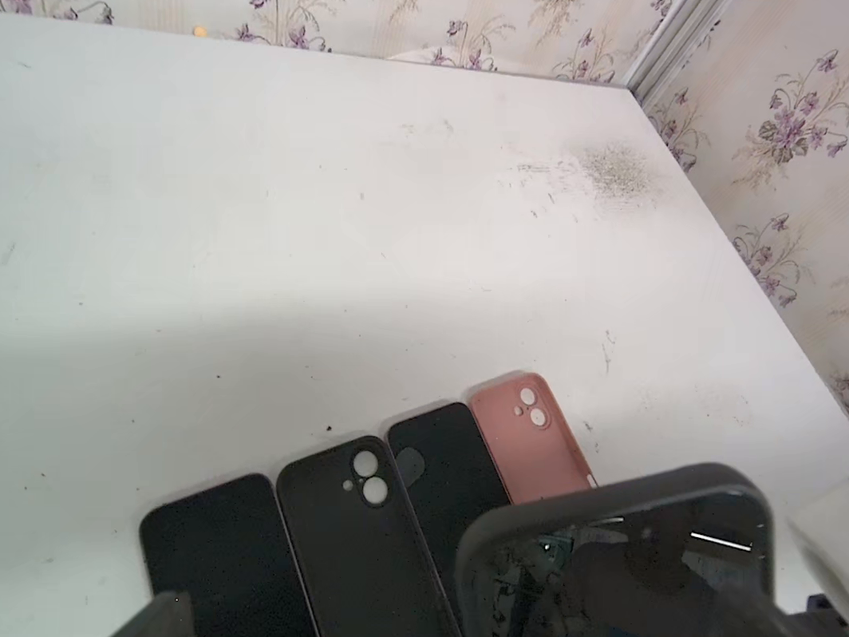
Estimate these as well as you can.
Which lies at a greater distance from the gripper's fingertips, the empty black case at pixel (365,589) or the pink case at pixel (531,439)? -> The pink case
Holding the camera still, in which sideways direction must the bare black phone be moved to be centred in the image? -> Right
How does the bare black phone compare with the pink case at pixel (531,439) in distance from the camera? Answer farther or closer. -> Closer
